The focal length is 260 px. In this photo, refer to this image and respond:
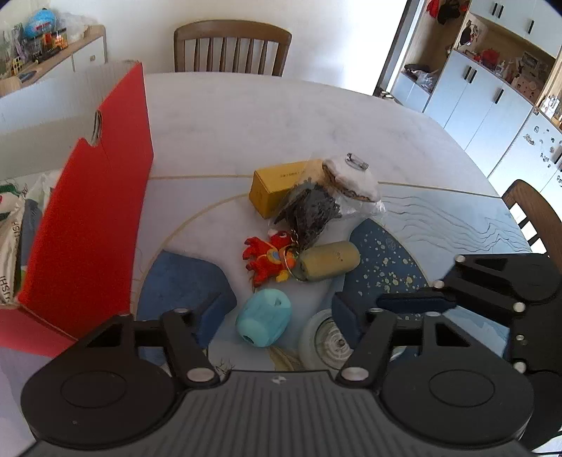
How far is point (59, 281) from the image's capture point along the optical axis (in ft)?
0.246

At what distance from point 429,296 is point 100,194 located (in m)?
0.212

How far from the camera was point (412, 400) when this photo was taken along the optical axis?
0.044 meters

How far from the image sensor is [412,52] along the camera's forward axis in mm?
2183

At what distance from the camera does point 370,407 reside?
4.4cm

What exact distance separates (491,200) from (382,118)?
25.4cm

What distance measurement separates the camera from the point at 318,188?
0.650 ft

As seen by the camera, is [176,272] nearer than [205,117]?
Yes

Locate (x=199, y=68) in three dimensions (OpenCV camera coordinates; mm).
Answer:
(-323, -674, 891)

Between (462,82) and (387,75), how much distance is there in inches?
42.93

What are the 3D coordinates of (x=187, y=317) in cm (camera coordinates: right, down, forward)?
(-3.8, 3.5, 10.2)

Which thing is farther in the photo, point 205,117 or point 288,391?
point 205,117

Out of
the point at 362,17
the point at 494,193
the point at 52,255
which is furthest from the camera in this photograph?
the point at 362,17

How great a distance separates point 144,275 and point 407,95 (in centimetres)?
308.6

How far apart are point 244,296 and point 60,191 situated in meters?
0.138

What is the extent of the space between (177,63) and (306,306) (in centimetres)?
103.2

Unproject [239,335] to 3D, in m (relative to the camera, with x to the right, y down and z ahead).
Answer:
(-0.026, 0.069, 0.166)

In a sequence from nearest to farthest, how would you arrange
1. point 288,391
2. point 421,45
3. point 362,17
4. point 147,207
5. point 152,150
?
1. point 288,391
2. point 147,207
3. point 152,150
4. point 362,17
5. point 421,45

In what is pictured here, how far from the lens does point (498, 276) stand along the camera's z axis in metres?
0.124

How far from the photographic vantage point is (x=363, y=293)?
0.663 ft

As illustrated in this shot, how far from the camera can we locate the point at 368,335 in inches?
3.14

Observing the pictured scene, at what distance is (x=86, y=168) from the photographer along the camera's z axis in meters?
0.103

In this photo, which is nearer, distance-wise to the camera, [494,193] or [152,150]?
[152,150]
